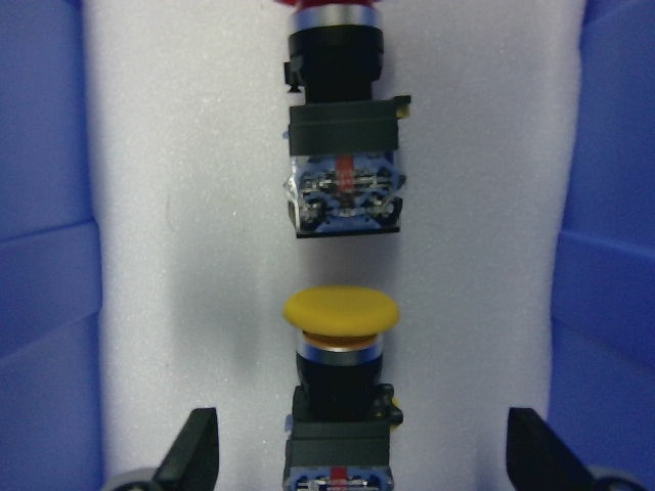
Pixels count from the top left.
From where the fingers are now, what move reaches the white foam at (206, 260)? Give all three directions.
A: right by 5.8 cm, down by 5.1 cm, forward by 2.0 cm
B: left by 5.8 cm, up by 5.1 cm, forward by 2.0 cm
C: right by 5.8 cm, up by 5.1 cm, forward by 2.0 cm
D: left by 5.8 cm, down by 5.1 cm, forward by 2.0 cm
B
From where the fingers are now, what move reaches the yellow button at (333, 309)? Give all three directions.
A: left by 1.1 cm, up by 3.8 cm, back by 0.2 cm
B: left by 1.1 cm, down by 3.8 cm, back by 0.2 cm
A
